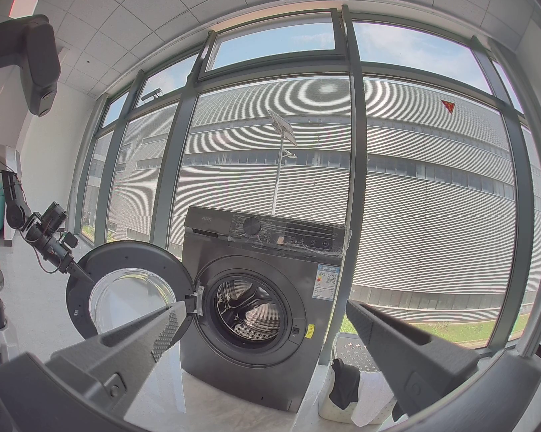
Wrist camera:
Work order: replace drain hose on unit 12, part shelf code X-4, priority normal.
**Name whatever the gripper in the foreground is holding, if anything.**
Nothing; its jaws are open and empty.

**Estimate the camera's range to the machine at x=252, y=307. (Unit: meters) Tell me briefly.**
The machine at x=252, y=307 lies at roughly 0.860 metres from the camera.

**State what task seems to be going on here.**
A robot seems to be loading or unloading a washing machine, or handling its door.

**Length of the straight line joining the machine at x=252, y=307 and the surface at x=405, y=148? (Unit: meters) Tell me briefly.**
The 3D distance between the machine at x=252, y=307 and the surface at x=405, y=148 comes to 1.351 metres.

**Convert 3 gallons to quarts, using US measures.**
12 quarts

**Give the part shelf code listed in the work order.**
X-4

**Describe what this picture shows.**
A fisheye view past two gripper fingers shows a dark front-loading washing machine with its door open, standing before tall windows that look out on a large grey building, with a robot arm at the left.

